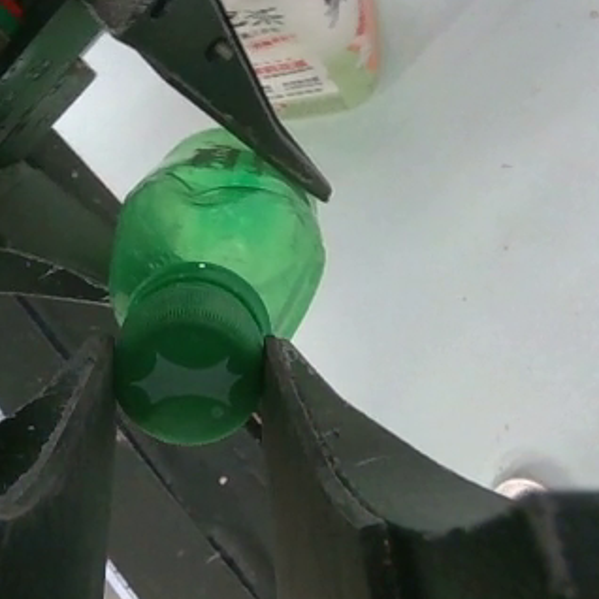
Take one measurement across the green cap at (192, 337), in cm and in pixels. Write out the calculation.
Actual span ~ 3.6 cm
Opposite edges: (181, 444), (201, 264)
Span in the image = sqrt((201 - 181)**2 + (444 - 264)**2) = 181 px
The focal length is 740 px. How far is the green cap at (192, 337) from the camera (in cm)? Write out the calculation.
Distance from the camera = focal length * actual span / span in the image = 740 * 3.6 / 181 = 14.7 cm
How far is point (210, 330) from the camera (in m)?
0.138
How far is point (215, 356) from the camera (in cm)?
13.8
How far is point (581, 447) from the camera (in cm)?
35.2
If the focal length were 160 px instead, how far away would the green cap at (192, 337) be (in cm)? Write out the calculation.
Distance from the camera = focal length * actual span / span in the image = 160 * 3.6 / 181 = 3.2 cm
